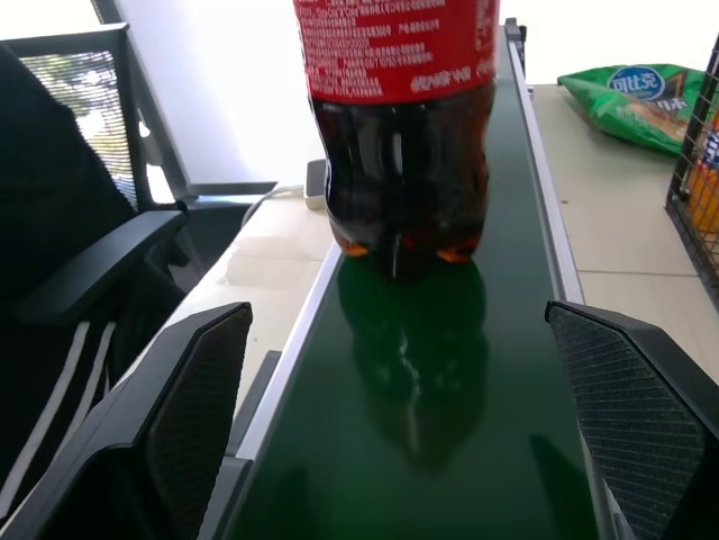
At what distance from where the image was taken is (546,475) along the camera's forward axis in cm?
10.4

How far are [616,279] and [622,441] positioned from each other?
9.04 inches

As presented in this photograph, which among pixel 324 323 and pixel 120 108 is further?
pixel 120 108

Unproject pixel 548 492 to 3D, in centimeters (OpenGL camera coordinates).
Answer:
(4.4, -5.0, -10.0)

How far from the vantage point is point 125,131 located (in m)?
0.785

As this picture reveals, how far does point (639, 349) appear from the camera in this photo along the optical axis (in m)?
0.071

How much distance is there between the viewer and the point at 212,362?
3.10 inches

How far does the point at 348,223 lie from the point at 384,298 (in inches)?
1.22

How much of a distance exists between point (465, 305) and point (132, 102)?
2.671 feet

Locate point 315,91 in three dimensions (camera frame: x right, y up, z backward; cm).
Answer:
(-1.4, 5.9, -14.5)

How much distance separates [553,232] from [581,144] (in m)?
0.303

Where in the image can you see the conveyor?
[451, 428]

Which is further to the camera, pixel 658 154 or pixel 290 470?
pixel 658 154

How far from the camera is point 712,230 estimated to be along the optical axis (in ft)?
0.931

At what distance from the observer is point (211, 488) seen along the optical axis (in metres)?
0.074

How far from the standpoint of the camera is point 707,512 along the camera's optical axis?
0.057m

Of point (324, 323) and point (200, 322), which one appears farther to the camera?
point (324, 323)

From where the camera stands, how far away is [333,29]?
0.414 ft
